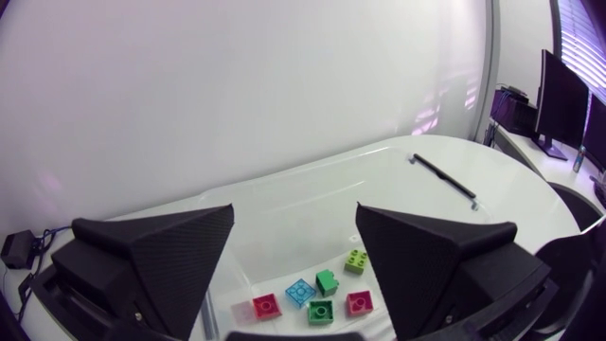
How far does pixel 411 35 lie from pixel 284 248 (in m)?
0.747

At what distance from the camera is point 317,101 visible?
0.535 metres

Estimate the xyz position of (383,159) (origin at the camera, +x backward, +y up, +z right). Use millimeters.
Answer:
(-284, -7, 125)

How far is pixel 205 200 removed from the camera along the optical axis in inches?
8.06

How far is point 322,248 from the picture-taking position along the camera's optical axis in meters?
0.306

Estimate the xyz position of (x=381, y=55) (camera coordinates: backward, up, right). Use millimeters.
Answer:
(-558, 297, 261)

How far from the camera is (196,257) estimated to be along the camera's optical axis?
0.217ft

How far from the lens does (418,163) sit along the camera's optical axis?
0.246 m

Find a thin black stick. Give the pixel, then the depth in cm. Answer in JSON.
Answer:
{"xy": [445, 178], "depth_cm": 21.0}

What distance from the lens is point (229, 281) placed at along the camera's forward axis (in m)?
0.202

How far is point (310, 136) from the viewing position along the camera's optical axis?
57.2cm

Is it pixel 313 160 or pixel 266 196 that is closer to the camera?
pixel 266 196

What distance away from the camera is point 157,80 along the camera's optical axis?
34.6 cm

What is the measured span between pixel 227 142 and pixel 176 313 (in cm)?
44.7

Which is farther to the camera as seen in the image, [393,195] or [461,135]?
[461,135]

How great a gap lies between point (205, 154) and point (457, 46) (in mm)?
1179

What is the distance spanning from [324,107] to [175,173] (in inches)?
16.02

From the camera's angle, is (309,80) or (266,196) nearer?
(266,196)
